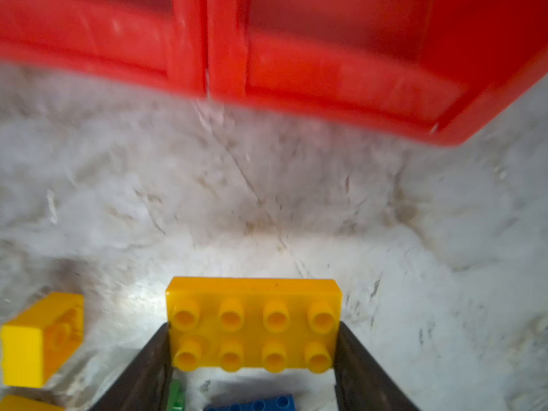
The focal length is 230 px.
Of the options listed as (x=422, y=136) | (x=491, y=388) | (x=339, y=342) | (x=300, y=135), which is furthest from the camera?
(x=491, y=388)

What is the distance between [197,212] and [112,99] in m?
0.076

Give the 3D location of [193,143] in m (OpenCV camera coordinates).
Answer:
(-0.047, -0.034, 0.130)

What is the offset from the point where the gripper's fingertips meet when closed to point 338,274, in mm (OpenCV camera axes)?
(50, -8, 59)

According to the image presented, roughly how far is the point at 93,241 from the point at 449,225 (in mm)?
223

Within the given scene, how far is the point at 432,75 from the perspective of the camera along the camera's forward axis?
0.097 meters

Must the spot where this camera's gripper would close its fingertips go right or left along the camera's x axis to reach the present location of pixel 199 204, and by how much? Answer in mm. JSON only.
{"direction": "left", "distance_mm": 36}

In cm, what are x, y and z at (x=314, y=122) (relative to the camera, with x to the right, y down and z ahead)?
(2.3, -4.6, 13.7)

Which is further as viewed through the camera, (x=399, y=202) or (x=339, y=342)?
(x=399, y=202)

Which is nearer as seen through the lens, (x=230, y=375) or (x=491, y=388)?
(x=230, y=375)

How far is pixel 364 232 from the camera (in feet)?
0.497

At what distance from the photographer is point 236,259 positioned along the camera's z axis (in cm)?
14.4

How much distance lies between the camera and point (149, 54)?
8.8cm

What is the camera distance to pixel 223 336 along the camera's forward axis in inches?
3.28

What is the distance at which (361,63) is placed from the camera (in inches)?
3.64

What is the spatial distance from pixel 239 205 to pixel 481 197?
0.152 meters

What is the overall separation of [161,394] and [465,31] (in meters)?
0.193

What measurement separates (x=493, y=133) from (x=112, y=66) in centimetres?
21.0

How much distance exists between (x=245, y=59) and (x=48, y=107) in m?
0.120

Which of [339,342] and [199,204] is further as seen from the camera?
[199,204]

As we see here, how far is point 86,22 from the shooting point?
79 mm

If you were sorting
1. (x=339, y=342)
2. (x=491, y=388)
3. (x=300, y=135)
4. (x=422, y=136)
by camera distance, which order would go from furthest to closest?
(x=491, y=388) > (x=300, y=135) > (x=422, y=136) > (x=339, y=342)

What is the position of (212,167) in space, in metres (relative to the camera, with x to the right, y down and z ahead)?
(-0.037, -0.021, 0.134)

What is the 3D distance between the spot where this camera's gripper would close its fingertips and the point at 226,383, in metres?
0.092

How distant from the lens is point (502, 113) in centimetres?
15.1

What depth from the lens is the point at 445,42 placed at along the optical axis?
0.124 meters

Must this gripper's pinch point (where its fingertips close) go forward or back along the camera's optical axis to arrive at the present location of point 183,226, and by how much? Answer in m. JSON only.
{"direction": "forward", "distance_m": 0.042}
